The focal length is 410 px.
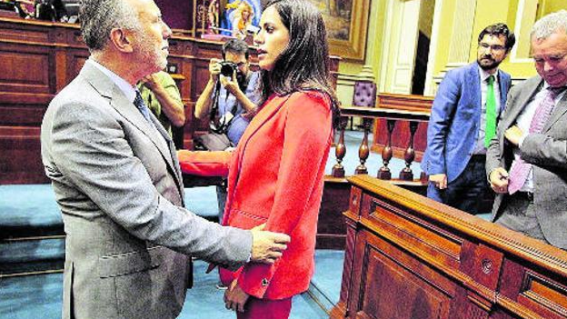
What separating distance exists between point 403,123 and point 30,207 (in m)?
4.88

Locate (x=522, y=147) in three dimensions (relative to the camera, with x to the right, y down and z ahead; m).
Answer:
(0.95, -0.05, 1.60)

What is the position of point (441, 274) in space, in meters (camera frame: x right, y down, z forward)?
(0.57, 0.42, 1.47)

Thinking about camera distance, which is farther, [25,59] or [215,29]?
[215,29]

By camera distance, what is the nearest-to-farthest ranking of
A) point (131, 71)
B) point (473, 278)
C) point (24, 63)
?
point (131, 71), point (473, 278), point (24, 63)

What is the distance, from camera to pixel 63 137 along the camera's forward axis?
91cm

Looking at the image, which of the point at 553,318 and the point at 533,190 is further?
the point at 533,190

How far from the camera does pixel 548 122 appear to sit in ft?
5.38

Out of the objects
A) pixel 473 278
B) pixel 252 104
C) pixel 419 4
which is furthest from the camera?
pixel 419 4

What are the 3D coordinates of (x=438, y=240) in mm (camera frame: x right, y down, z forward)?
(581, 303, 1515)

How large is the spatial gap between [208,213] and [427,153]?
185cm

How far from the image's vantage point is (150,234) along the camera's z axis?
0.96 metres

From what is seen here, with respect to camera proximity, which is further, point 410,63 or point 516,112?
point 410,63

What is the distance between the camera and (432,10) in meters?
10.1

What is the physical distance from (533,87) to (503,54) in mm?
827

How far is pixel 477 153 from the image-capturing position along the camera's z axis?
8.21 feet

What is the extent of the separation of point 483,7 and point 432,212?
658 centimetres

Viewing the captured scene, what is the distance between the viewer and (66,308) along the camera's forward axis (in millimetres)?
1061

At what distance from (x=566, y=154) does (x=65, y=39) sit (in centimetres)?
428

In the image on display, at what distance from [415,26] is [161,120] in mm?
7622

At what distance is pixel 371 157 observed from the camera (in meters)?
6.02

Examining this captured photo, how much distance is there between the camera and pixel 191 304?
265cm

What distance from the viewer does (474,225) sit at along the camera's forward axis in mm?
1373
